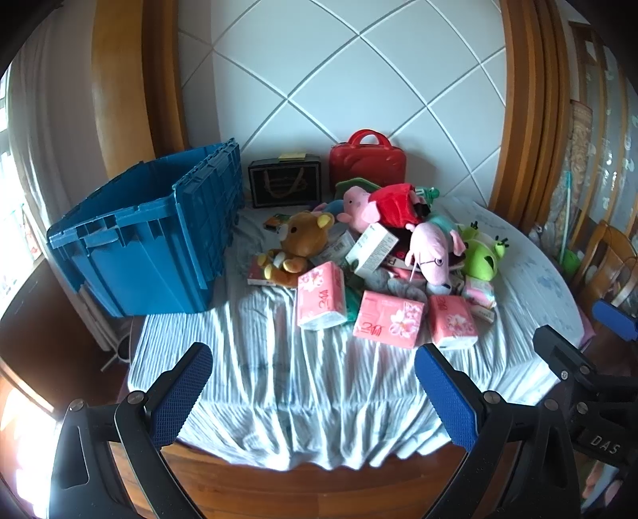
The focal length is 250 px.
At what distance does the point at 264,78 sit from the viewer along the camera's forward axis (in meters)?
0.726

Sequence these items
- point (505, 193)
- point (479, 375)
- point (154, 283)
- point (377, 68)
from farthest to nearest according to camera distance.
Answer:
point (505, 193) > point (377, 68) > point (154, 283) > point (479, 375)

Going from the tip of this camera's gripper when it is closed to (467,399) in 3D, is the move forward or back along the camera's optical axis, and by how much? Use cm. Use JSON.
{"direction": "back", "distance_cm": 6.5}

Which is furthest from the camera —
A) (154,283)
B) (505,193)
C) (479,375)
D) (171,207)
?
(505,193)

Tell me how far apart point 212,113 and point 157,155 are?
11.11 inches

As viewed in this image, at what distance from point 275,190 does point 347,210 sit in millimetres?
450

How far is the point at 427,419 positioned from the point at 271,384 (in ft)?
1.113

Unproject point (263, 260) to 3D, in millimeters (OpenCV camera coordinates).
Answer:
(-116, -28, 556)

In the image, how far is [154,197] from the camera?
2.556 feet

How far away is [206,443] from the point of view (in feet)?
1.549

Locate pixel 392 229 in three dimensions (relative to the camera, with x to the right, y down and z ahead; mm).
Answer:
(171, -96, 518)

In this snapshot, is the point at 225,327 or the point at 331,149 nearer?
the point at 225,327

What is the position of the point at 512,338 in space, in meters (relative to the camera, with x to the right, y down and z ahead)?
(0.455, 0.150, 0.413)

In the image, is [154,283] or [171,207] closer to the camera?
[171,207]

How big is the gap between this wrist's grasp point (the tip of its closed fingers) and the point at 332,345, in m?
0.341

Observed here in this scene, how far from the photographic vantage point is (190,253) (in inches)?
15.16

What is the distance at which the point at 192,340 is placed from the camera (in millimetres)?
463

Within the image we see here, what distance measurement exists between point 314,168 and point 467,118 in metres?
0.787

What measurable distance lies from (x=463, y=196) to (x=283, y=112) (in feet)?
3.126

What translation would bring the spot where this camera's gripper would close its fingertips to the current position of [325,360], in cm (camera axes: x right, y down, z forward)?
(2.0, 12.3, 29.6)

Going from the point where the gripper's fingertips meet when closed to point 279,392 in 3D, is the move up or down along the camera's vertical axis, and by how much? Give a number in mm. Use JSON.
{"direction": "down", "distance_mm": 167}

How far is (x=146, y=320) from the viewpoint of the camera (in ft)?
1.646

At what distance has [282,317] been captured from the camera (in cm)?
51.0

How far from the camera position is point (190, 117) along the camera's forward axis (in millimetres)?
790

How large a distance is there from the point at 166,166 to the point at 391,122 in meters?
0.921

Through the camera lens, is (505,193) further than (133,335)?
Yes

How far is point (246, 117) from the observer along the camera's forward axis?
82.7 centimetres
